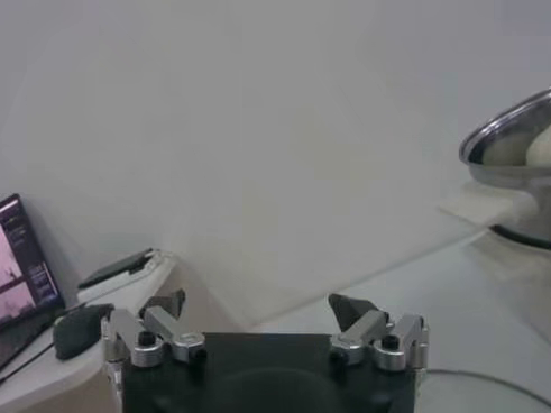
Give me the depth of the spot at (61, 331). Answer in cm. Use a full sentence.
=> The distance from the camera to the spot at (61, 331) is 44.4 cm.
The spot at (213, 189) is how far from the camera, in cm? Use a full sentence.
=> Relative to the camera, the spot at (213, 189) sits at a depth of 67.7 cm.
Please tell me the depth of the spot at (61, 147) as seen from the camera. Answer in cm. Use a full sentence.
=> The spot at (61, 147) sits 67.6 cm from the camera.
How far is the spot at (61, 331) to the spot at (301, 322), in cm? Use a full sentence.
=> Measured point to point, the spot at (61, 331) and the spot at (301, 322) are 38.8 cm apart.
